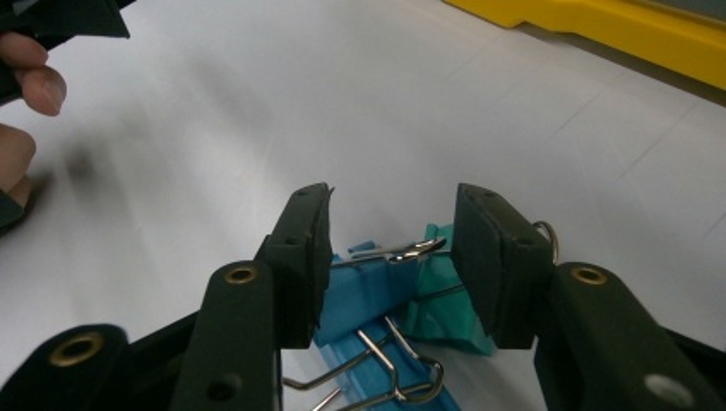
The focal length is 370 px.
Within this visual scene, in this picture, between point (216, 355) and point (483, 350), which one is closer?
point (216, 355)

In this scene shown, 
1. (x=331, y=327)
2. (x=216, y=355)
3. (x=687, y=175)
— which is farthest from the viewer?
(x=687, y=175)

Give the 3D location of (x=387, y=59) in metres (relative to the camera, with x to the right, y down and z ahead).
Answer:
(0.014, -0.082, 0.209)

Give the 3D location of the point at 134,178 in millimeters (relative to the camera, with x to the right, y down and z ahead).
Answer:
(-125, -14, 203)

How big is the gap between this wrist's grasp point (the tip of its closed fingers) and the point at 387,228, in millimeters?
42

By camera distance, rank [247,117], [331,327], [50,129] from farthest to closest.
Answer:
1. [50,129]
2. [247,117]
3. [331,327]

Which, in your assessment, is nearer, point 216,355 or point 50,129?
point 216,355

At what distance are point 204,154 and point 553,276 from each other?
18.3 centimetres

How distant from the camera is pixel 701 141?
0.14 meters

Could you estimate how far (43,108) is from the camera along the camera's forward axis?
0.579 ft

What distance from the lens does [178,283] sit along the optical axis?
0.16 meters

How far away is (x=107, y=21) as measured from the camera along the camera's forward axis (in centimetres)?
16.8

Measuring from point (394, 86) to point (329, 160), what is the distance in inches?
2.16

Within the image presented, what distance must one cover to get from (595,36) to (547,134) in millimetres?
50

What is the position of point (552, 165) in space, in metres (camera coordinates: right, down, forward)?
(0.078, -0.016, 0.152)

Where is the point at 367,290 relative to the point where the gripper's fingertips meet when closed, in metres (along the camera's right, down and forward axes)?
(-0.007, 0.018, -0.005)

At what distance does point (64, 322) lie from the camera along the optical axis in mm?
163

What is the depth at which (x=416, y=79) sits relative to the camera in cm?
19.5

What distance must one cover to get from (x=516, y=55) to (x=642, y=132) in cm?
7.0

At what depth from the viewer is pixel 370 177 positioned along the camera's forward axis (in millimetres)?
169

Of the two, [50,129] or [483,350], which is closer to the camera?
[483,350]

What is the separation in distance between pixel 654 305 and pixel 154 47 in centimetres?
32.5

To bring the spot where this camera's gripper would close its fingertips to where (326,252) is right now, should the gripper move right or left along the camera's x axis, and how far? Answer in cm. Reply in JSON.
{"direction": "left", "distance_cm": 1.8}

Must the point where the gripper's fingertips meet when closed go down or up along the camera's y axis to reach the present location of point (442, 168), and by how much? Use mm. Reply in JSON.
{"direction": "up", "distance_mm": 23}

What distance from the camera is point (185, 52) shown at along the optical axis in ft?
0.85

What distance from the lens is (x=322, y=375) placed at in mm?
126

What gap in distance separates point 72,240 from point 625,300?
230 mm
